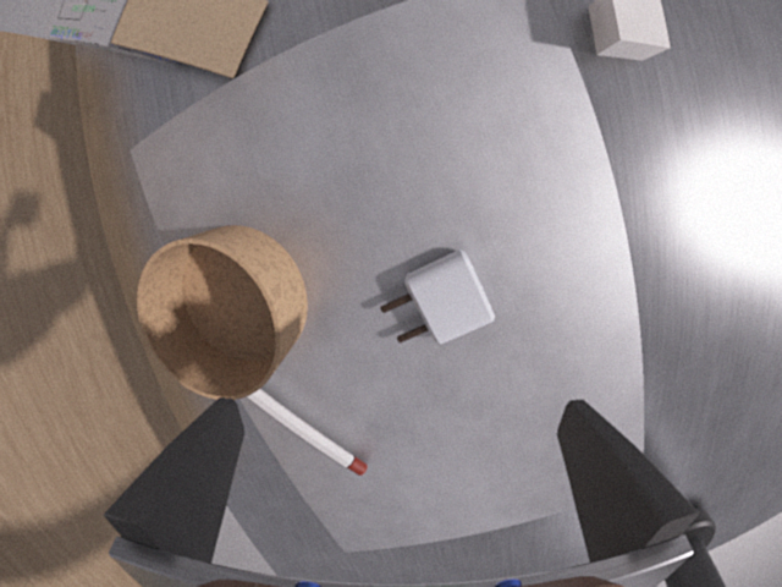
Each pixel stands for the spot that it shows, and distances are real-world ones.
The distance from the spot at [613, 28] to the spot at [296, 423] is 28.4cm.
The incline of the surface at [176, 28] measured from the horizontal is 51°.
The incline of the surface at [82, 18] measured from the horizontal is 0°.
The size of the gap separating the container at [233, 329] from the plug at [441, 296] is 4.2cm.
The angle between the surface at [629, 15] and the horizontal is 0°.
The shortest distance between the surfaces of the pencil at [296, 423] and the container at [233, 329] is 0.4cm.
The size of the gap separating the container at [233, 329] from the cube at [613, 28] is 20.0cm.
